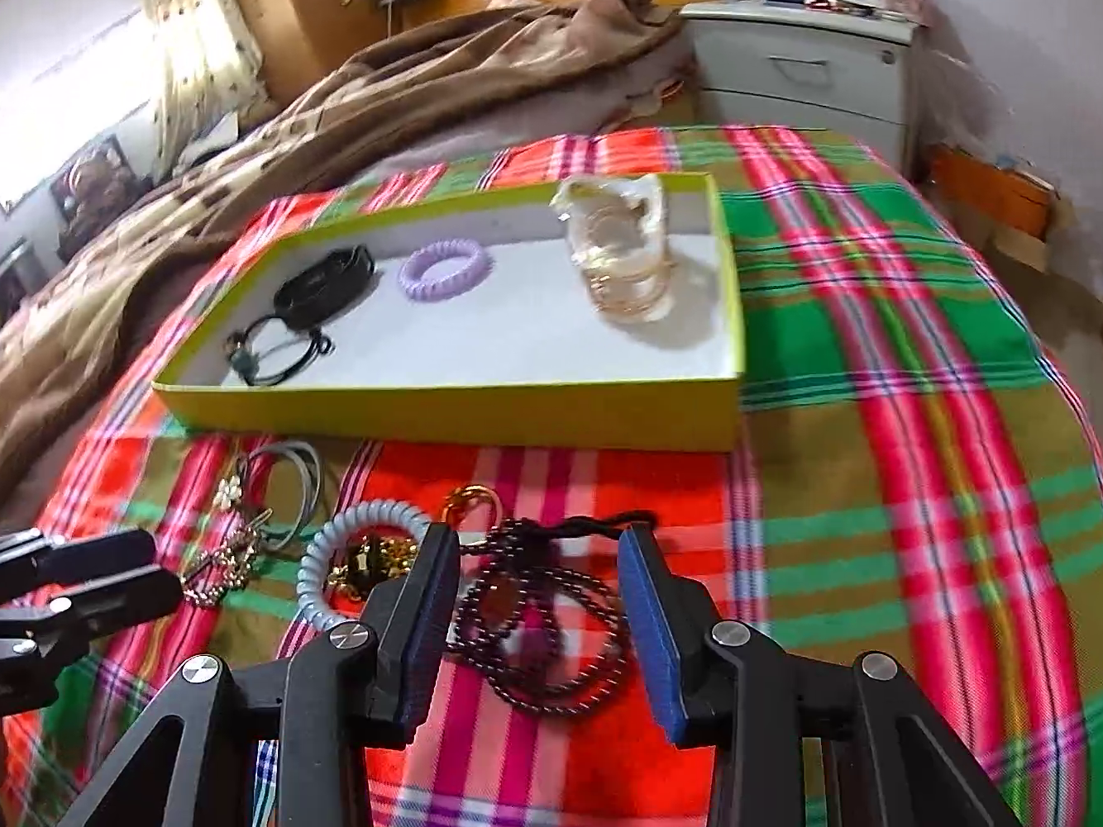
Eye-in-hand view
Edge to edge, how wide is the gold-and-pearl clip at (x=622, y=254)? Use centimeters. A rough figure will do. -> About 4 cm across.
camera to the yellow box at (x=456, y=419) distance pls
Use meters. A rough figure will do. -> Somewhere near 0.17 m.
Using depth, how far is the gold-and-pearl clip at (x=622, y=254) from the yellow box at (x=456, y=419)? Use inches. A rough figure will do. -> The distance is about 3 in.
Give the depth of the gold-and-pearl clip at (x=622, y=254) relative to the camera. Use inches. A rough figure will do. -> Roughly 7 in from the viewpoint.
